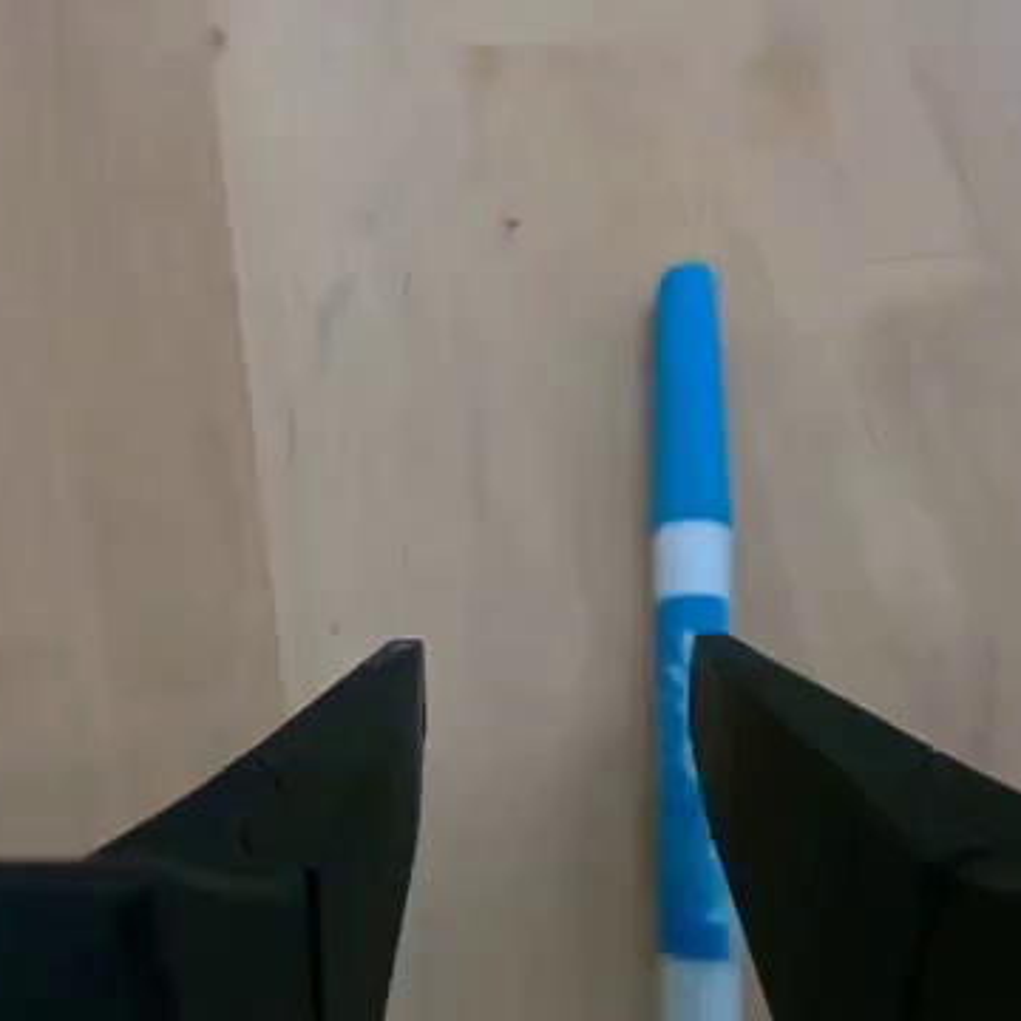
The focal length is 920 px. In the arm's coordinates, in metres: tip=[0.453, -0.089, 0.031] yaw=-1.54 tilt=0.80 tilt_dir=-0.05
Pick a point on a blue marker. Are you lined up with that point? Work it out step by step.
Blue marker: pixel (693, 511)
Going straight down, the gripper lands at: (529, 713)
Gap right in the picture ≈ 0.024 m
Gap up in the picture ≈ 0.027 m
Picture right, in the arm's axes = (cos(yaw), sin(yaw)) = (cos(-1.54), sin(-1.54)) = (0.031, -1.000)
Picture up, in the arm's axes = (-sin(yaw), cos(yaw)) = (1.000, 0.031)
Move = gap right * picture right + gap up * picture up = 0.024 * (0.031, -1.000) + 0.027 * (1.000, 0.031) = (0.028, -0.023) m
New position = tip + move = (0.453, -0.089) + (0.028, -0.023) = (0.481, -0.112) m
Length of the move = sqrt(0.028^2 + (-0.023)^2) = 0.036 m
Lined up (within 0.02 m)? 0.036 >= 0.02, so no
